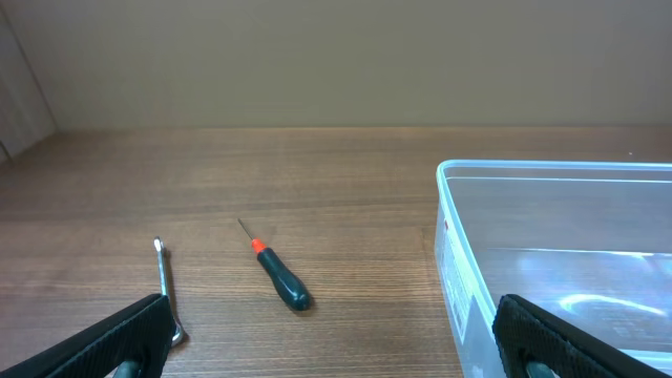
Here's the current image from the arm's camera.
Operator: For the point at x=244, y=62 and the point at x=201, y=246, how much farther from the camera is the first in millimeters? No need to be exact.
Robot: Around 204 mm
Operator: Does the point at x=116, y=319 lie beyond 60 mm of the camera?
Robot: Yes
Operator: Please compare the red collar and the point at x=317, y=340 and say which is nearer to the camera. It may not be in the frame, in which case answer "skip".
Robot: The point at x=317, y=340
